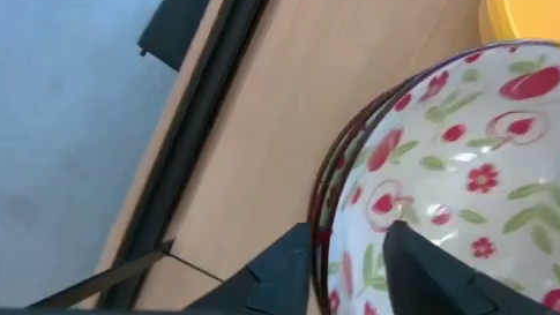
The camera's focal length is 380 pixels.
[request] The point at (x=192, y=55) from the point at (x=32, y=87), distance? Report lengths in metres.
[reply] 1.057 metres
[request] how far between the point at (x=106, y=23) and the point at (x=320, y=126)
Report lengths in metres.
[reply] 1.011 metres
[request] Compute the depth of the point at (x=192, y=55) in camera coordinates. Report lengths in metres.
[reply] 0.227 metres
